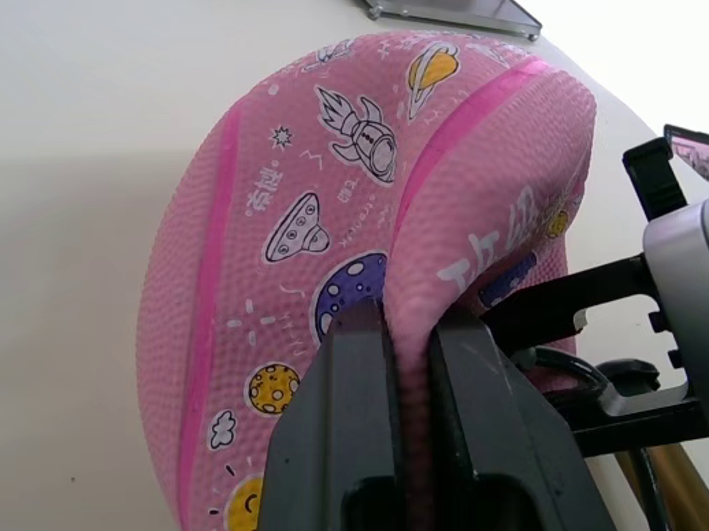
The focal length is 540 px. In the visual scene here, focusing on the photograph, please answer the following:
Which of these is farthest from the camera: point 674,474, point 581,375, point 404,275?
point 674,474

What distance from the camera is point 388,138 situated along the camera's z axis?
11.3cm

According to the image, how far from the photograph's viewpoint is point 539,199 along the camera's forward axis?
0.092 metres

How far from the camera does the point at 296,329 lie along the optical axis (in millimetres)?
109

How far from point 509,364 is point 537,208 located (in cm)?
3.4

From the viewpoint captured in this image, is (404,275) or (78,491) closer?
(404,275)

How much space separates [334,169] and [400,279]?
0.045 meters

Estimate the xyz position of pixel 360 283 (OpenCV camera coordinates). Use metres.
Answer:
(0.001, 0.003, 0.106)

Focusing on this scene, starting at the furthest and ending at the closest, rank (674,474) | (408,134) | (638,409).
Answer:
(674,474), (638,409), (408,134)

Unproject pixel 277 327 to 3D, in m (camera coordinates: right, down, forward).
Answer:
(-0.016, 0.012, 0.110)

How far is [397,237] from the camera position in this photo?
0.087m

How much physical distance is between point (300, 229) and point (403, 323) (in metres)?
0.046

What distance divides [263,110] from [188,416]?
0.228ft

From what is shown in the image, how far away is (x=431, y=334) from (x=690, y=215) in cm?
7.2

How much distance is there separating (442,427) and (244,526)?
54mm

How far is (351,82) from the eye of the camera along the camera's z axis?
0.119 m

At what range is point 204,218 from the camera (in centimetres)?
12.0

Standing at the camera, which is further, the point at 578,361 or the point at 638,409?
the point at 578,361

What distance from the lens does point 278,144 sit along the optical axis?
12.2 cm

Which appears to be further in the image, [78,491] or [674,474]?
[674,474]

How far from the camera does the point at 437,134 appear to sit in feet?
0.309

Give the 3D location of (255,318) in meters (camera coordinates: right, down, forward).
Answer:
(-0.020, 0.011, 0.111)

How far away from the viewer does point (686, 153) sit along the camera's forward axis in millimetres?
960
